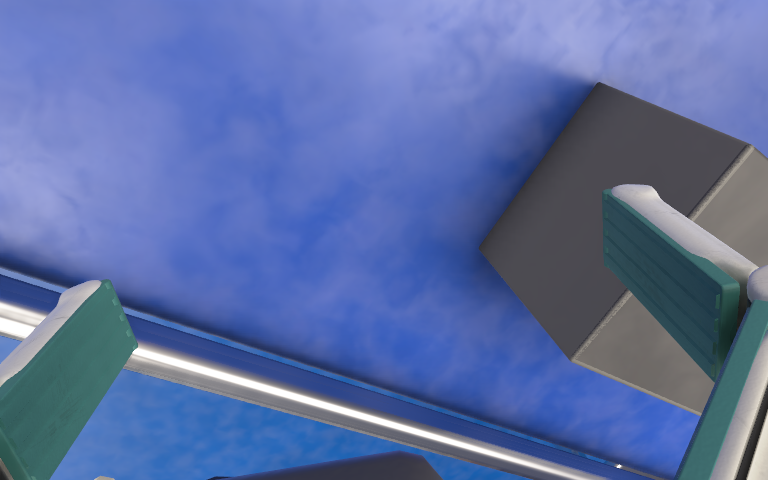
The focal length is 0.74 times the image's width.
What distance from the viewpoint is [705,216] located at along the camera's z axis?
0.287 m

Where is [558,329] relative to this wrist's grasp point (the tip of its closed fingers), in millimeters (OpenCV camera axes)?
(107, 42, 156)

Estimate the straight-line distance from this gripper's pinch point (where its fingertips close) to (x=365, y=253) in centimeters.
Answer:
22.8

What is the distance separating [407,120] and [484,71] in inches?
2.23

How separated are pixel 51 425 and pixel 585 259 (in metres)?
0.278

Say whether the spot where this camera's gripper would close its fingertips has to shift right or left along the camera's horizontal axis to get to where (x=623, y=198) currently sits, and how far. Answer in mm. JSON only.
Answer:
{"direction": "right", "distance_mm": 72}

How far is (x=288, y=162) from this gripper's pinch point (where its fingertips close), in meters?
0.198

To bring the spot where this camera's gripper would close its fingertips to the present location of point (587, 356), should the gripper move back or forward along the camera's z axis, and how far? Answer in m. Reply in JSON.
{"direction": "forward", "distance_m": 0.141}

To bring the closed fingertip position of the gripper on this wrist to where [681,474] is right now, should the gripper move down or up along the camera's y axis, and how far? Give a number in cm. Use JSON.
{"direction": "down", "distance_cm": 2.2}

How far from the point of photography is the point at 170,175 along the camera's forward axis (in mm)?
340

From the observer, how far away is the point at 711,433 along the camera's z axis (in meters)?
0.080

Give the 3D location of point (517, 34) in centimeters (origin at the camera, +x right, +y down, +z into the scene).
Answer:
(8.2, -12.6, 35.4)

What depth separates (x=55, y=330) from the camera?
0.145 meters

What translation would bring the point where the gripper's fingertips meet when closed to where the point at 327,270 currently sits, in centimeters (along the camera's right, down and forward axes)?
(-3.2, 1.2, 22.6)

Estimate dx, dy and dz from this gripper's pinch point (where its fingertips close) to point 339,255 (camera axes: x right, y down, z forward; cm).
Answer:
(-2.3, 0.2, 22.3)

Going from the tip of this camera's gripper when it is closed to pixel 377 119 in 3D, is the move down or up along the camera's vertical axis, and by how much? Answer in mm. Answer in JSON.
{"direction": "up", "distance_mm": 84}

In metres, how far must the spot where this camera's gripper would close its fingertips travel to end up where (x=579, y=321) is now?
0.189

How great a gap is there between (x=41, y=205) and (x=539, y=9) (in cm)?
31.5

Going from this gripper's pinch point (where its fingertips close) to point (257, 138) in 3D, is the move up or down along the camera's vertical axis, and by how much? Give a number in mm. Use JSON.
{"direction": "up", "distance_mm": 69}

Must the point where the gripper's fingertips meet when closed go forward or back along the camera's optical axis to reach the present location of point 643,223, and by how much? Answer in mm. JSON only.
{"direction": "back", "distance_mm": 31}
